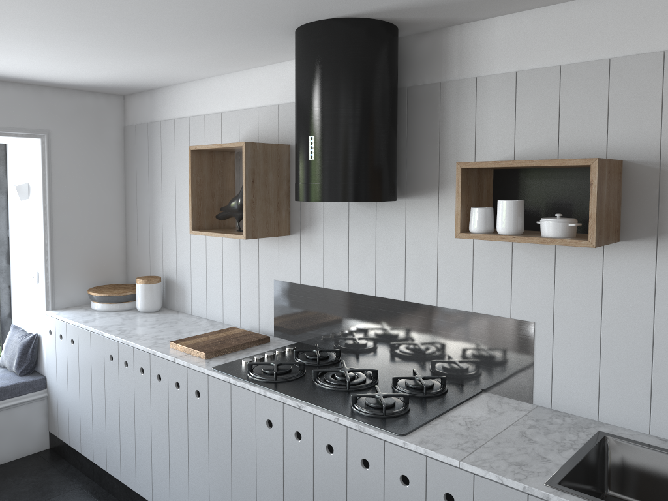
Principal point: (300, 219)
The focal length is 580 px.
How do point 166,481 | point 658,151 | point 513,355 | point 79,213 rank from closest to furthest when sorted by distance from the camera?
point 658,151
point 513,355
point 166,481
point 79,213

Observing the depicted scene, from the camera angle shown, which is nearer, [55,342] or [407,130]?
[407,130]

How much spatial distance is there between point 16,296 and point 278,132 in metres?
2.33

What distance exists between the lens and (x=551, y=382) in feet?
6.63

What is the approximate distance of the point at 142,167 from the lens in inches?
150

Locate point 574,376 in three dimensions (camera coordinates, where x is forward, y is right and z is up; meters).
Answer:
(1.97, 0.94, -0.54)

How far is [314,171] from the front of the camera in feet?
7.19

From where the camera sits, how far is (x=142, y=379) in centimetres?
284

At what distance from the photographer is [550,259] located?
6.57ft

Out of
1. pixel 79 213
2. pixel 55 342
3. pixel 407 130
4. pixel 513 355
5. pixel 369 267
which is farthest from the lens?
pixel 79 213

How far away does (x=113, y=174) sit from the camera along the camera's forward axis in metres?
3.92

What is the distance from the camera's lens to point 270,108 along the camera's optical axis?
2.95 m

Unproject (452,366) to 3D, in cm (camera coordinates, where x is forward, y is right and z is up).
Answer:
(229, 60, -58)

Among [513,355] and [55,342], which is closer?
[513,355]

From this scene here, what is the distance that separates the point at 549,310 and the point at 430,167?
70cm

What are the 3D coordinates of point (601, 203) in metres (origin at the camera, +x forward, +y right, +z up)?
(1.70, 0.88, 0.05)

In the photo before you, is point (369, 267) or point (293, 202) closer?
point (369, 267)

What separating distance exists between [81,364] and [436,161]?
7.59 ft

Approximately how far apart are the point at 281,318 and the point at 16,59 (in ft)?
5.99

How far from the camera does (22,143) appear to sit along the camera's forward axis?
149 inches

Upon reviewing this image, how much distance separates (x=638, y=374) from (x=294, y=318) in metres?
1.53

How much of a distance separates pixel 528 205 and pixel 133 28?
1.63 m

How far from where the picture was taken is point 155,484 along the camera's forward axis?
9.18 feet
